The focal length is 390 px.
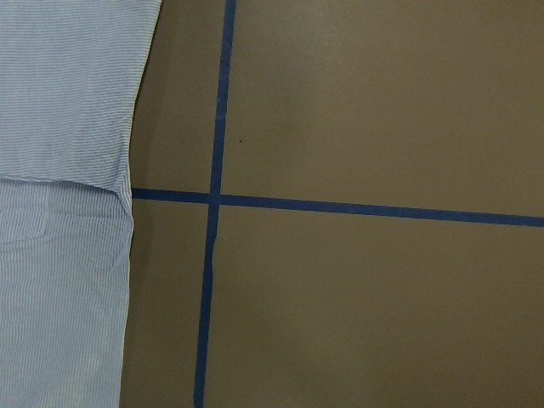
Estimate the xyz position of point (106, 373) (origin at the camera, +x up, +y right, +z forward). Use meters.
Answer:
(-0.160, -0.156, 0.368)

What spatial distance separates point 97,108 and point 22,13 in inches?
4.53

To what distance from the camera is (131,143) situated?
14.55 inches

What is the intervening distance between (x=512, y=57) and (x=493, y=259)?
20.2 centimetres

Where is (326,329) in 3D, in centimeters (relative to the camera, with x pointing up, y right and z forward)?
(-12.2, 5.2, 38.0)

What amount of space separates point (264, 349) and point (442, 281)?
0.609 ft

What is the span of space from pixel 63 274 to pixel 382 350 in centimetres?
31.1

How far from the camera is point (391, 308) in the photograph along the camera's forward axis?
38.3 cm

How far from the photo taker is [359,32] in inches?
14.98

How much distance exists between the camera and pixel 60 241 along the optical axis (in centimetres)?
36.4

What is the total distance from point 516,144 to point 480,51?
3.90 inches

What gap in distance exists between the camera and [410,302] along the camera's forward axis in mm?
384

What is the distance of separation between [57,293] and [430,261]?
14.01 inches

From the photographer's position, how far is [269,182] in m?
0.38

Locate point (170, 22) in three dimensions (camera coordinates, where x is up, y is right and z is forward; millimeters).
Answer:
(170, -97, 371)

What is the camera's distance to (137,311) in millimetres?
370

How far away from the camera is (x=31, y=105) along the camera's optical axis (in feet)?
1.18

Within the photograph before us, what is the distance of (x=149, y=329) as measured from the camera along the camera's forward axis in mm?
371
